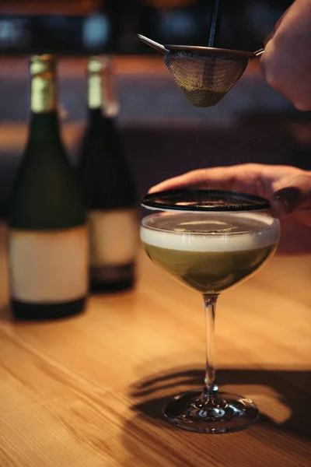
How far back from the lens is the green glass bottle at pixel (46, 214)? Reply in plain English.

The green glass bottle at pixel (46, 214) lies at roughly 40.9 inches from the camera.

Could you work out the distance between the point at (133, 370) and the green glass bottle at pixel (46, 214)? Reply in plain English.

Taking depth into account, the point at (133, 370) and the green glass bottle at pixel (46, 214) are 9.3 inches apart.

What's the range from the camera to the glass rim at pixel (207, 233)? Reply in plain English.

Along the camera's viewing axis, the glass rim at pixel (207, 233) is 30.9 inches out.

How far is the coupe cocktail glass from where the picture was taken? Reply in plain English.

The coupe cocktail glass sits 31.5 inches from the camera.

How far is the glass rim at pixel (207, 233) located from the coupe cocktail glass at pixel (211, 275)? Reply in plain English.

The straight-line distance between the glass rim at pixel (207, 233) and the coupe cocktail glass at pixel (211, 275) is 1.4 inches.

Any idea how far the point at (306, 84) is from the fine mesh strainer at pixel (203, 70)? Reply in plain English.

The distance separating the point at (306, 84) and the fine mesh strainer at pixel (203, 70) is roughly 3.1 inches.

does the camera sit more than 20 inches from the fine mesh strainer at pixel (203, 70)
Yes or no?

yes

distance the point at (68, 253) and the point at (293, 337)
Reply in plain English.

Between the point at (68, 253) and the point at (293, 337), the distance is 8.8 inches.

